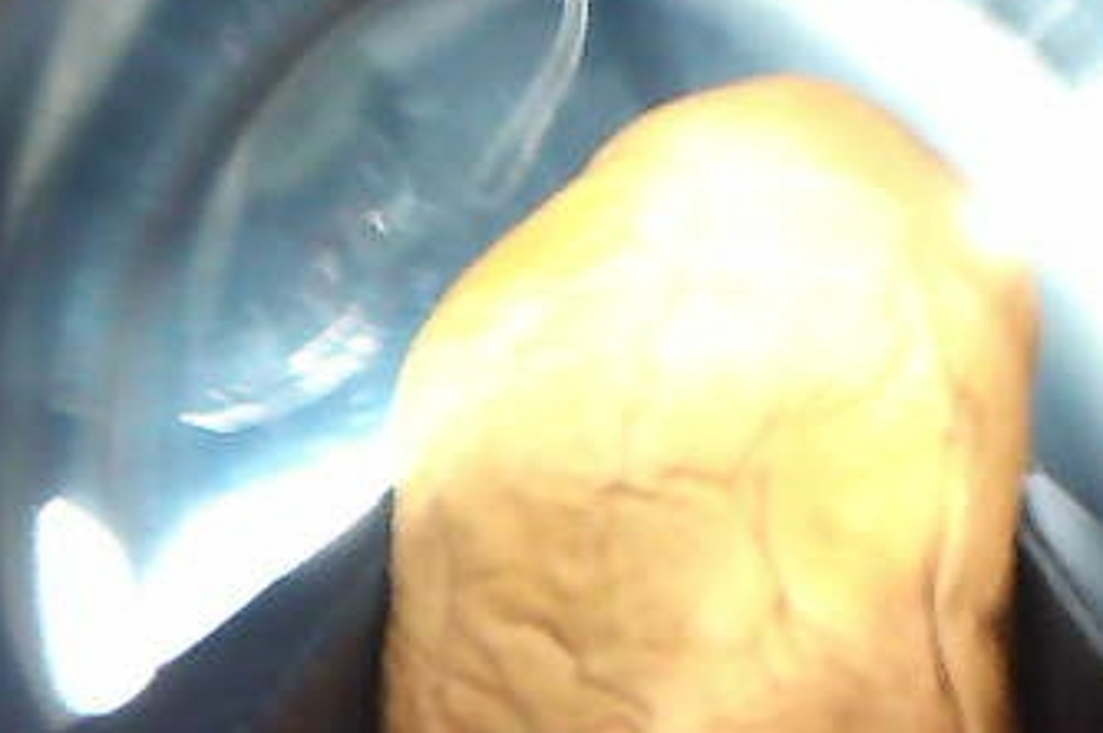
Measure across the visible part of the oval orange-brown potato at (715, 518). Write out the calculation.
True size ~ 4.3 cm
Edges: (398, 512), (1016, 524)
Size in the image = sqrt((1016 - 398)**2 + (524 - 512)**2) = 618 px
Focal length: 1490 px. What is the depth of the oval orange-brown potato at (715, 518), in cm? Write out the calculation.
Depth = focal length * true size / size in the image = 1490 * 4.3 / 618 = 10.4 cm
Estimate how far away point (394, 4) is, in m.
0.177
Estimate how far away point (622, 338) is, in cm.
10.1
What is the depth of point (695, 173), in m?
0.106
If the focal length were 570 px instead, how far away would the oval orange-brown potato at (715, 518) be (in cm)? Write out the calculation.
Depth = focal length * true size / size in the image = 570 * 4.3 / 618 = 4.0 cm
